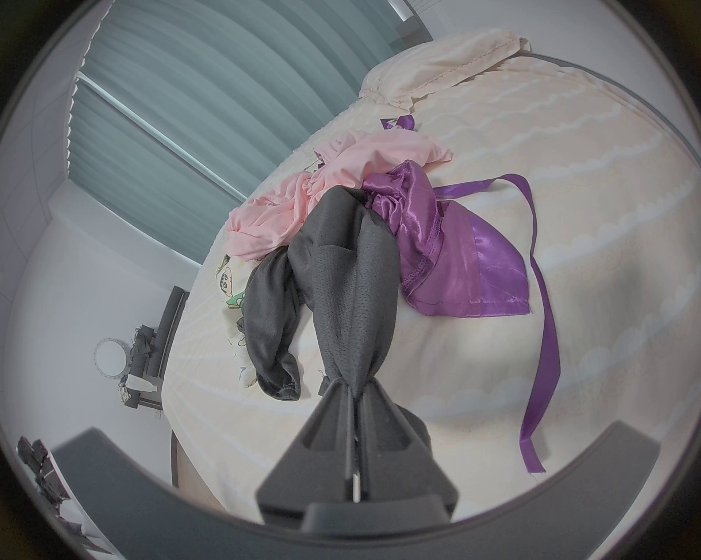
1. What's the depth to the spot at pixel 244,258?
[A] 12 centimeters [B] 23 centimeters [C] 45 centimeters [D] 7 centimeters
B
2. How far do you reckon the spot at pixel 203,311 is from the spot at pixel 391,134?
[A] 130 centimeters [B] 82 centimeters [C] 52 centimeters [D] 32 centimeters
B
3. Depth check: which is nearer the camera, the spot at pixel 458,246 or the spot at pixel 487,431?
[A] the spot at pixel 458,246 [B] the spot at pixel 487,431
B
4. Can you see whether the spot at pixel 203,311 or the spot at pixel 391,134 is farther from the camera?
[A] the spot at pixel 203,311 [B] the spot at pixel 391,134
A
